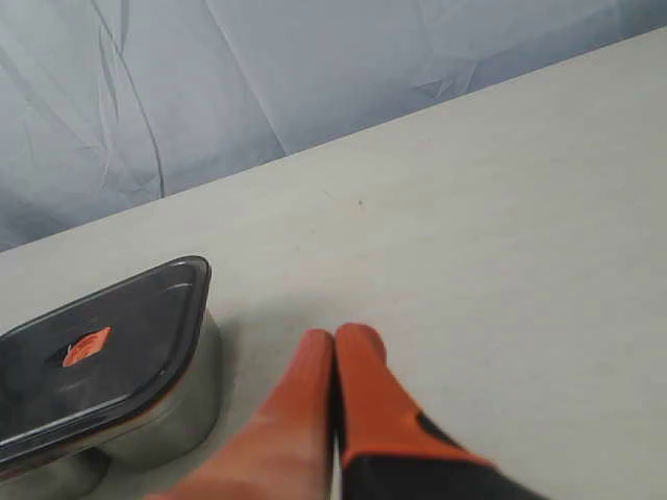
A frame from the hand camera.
[request] Give the pixel coordinates of the lunch box.
[reply] 166,407
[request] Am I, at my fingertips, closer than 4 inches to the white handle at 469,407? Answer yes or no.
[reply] I can't find the white handle in this picture.
